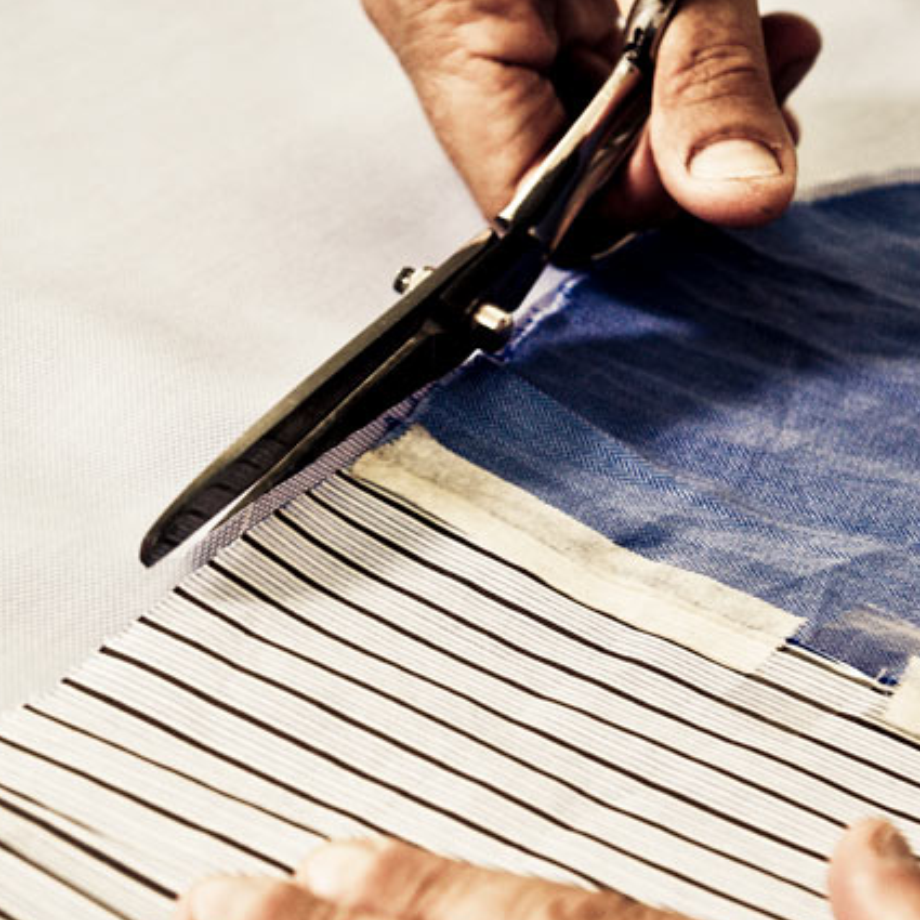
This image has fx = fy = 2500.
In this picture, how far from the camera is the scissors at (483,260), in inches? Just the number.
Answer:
20.6
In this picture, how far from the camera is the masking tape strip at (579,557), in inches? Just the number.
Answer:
19.4
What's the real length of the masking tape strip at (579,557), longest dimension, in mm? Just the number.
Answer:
88
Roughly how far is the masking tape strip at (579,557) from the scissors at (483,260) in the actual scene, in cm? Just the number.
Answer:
7.2
